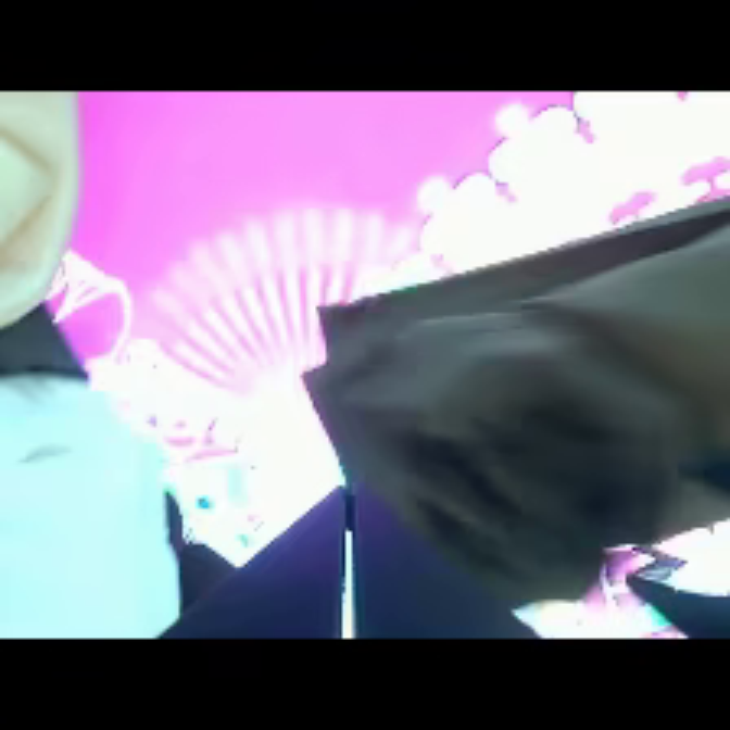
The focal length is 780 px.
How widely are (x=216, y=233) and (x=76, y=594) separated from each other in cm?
23.9

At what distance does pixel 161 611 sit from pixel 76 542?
64mm

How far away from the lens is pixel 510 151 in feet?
1.55

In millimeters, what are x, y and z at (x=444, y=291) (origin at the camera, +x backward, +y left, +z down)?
(-486, -65, -54)

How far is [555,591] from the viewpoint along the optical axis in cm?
47.3

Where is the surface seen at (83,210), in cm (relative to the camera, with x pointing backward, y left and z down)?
(-52.5, 17.2, -11.3)

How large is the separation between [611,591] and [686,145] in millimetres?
267

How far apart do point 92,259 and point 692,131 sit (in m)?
0.38

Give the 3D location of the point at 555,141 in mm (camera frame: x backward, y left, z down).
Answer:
(-467, -128, -141)

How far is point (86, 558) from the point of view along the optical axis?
17.21 inches

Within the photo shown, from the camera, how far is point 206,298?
20.53 inches

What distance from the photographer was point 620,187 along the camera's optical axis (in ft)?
1.52

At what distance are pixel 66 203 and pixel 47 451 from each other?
0.503ft

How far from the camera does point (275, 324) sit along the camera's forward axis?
0.51 m

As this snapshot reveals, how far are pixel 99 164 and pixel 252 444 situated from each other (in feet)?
0.69

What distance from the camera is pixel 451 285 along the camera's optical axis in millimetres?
485

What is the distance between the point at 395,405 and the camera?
47.7cm

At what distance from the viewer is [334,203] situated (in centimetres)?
49.7
